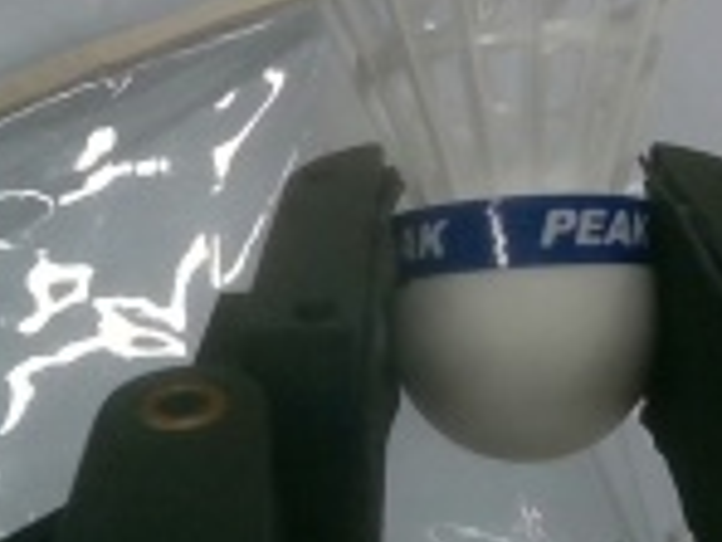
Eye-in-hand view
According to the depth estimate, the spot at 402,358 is 9.6 centimeters from the camera.
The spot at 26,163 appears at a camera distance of 33.0 centimeters.
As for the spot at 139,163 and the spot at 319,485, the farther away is the spot at 139,163.
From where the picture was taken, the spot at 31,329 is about 32.2 centimeters away.
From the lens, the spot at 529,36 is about 8.9 centimeters away.
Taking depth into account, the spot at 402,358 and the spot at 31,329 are 24.8 centimeters apart.
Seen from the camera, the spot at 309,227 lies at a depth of 9.2 centimeters.
